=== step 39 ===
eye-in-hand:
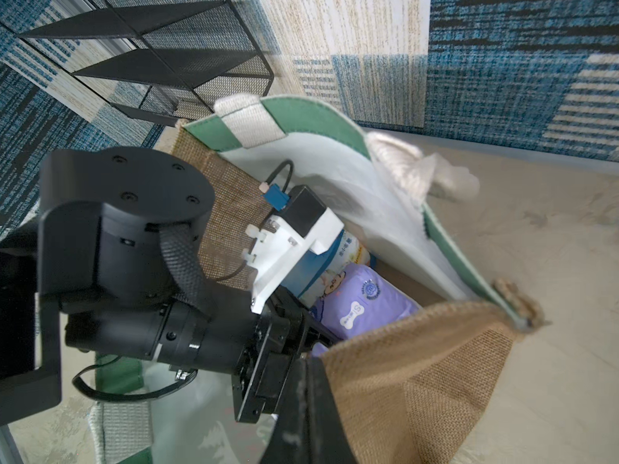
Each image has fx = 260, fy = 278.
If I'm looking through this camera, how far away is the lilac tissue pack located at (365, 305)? About 23.5 centimeters.
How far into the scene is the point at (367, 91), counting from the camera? Maybe 38.7 centimeters.
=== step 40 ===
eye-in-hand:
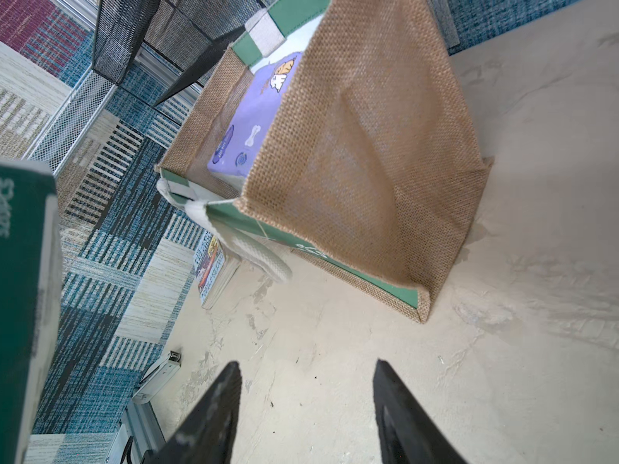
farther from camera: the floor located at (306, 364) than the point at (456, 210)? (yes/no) Yes
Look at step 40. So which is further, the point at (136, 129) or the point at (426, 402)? the point at (136, 129)
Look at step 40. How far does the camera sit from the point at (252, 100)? That's 30.6 centimeters.
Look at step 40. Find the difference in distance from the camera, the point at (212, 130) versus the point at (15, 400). That's about 22.1 centimeters.
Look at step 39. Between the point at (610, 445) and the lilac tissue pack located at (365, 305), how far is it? ~23.3 centimeters
